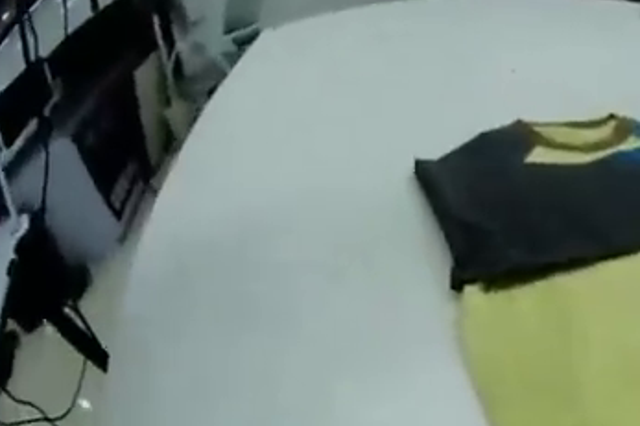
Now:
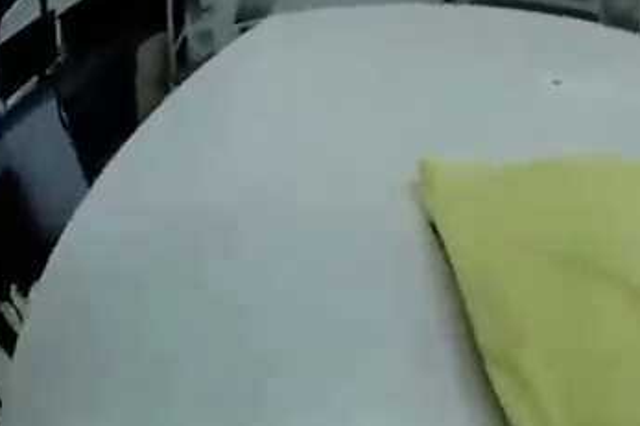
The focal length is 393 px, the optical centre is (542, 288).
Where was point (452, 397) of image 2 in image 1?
[419, 282]
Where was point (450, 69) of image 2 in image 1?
[421, 70]
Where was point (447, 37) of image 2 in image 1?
[419, 38]
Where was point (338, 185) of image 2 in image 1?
[348, 175]
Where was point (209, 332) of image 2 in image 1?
[280, 271]
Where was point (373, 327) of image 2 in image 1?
[376, 252]
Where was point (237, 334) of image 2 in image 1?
[298, 268]
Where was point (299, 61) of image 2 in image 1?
[301, 79]
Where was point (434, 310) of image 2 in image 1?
[410, 240]
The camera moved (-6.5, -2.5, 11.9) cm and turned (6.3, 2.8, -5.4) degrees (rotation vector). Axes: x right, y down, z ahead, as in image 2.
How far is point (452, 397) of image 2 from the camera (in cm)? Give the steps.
Same point in image 1: (419, 282)
Lens distortion: small
With the camera's turn undone = (419, 282) rotated by (-6.3, -2.8, 5.4) degrees = (396, 313)
Shift in y = 313 - 397 = -84 px
Pixels from centre = 313 - 288 = 25 px
Depth = (focal length · move down - pixels from centre · move ahead) / shift = (393 · (-2.5) - 25 · 11.9) / (-84) = (-982.5 - 297.5) / (-84) = -1280 / (-84) = 15.2 cm
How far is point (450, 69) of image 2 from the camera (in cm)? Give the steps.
Same point in image 1: (421, 70)
Lens distortion: too large to triangulate
Estimated depth ≈ 38.1 cm
